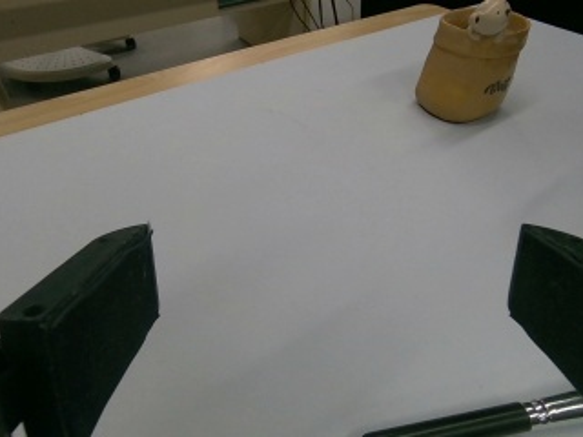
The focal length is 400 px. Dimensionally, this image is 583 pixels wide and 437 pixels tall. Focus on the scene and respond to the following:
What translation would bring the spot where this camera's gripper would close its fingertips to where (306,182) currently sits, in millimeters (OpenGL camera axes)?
(2, 34, -187)

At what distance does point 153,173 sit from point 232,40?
1.975 meters

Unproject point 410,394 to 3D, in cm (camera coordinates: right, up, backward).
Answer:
(5.7, -8.3, -18.7)

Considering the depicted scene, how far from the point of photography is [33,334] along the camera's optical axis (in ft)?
0.186

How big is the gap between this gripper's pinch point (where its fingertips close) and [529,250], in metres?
0.050

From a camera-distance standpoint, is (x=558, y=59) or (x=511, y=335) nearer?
(x=511, y=335)

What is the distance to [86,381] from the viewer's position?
6.6cm

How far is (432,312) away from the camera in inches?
8.60

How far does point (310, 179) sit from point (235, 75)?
0.196 meters

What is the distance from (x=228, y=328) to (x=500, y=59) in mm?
299

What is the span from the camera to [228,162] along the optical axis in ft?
1.044

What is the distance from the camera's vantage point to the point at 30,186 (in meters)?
0.298

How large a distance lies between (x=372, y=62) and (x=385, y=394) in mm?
380

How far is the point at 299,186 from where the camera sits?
0.973 feet

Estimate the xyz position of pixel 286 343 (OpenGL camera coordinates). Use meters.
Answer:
(-0.002, -0.065, -0.206)

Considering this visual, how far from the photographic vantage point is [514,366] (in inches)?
7.70

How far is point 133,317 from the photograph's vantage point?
0.080 m

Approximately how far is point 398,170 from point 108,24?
52.38 inches

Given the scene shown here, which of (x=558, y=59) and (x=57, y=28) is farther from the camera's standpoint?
(x=57, y=28)

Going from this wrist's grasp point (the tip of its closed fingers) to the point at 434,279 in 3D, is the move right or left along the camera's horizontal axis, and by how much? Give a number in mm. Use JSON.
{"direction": "right", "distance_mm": 75}

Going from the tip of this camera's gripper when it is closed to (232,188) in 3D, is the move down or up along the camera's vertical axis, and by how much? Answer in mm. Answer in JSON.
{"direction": "up", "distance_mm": 30}

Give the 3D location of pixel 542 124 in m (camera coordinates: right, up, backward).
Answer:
(0.228, 0.085, -0.357)

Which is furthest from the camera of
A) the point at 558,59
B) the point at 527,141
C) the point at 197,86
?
the point at 558,59

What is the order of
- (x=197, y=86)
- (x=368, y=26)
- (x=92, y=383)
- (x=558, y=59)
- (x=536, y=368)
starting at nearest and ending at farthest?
1. (x=92, y=383)
2. (x=536, y=368)
3. (x=197, y=86)
4. (x=558, y=59)
5. (x=368, y=26)

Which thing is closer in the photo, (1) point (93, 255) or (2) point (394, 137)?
(1) point (93, 255)

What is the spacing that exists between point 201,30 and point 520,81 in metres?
2.103

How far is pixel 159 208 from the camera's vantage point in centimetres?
28.0
